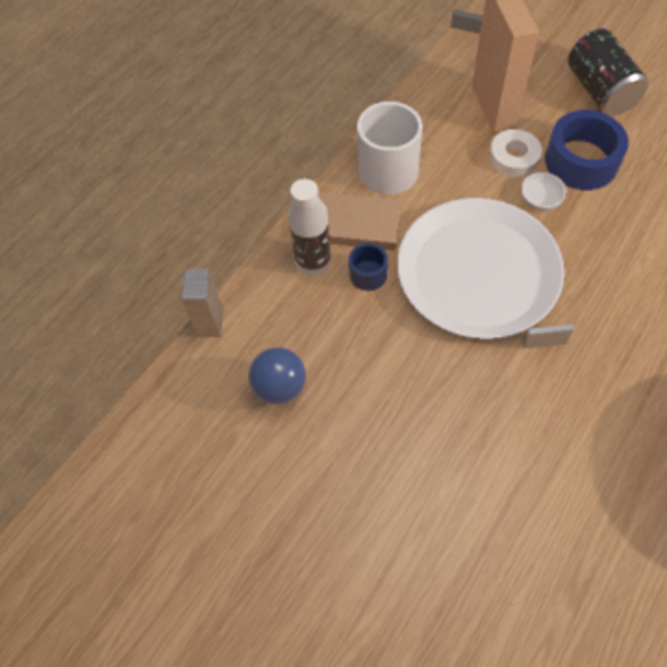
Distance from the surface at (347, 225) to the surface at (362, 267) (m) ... 0.061
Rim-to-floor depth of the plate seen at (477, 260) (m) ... 0.016
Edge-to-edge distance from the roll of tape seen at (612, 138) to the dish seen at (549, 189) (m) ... 0.008
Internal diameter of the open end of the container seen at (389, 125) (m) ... 0.075
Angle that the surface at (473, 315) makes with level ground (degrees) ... 2
